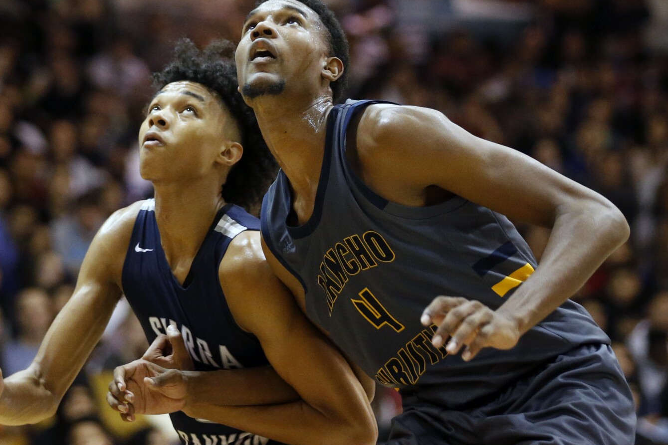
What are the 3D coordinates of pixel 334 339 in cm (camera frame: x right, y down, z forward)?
(0, 35, 338)

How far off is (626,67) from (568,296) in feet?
38.2

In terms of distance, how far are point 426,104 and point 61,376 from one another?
324 inches

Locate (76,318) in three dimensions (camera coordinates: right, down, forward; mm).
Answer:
(-860, 321, 3802)

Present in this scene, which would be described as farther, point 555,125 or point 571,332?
point 555,125

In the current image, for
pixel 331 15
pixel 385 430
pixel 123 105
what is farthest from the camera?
pixel 123 105

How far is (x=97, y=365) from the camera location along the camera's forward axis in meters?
8.15

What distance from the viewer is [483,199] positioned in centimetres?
301

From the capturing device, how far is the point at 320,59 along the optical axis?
3449mm

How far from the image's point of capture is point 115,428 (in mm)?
7634

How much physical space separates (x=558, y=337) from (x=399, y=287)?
1.46ft

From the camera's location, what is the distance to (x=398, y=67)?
12.4 meters

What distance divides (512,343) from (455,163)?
0.58m

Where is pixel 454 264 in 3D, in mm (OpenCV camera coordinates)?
(323, 112, 3090)

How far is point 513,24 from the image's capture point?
1391 cm

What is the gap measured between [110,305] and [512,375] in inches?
58.3

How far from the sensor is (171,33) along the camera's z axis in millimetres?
12258

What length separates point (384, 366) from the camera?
10.7 feet

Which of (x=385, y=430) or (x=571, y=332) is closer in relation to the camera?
(x=571, y=332)

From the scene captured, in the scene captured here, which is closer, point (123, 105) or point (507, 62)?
point (123, 105)

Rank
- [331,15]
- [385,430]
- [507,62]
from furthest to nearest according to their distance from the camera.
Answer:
[507,62]
[385,430]
[331,15]

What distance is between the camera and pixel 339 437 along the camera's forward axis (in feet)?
11.4

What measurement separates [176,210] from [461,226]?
1064mm
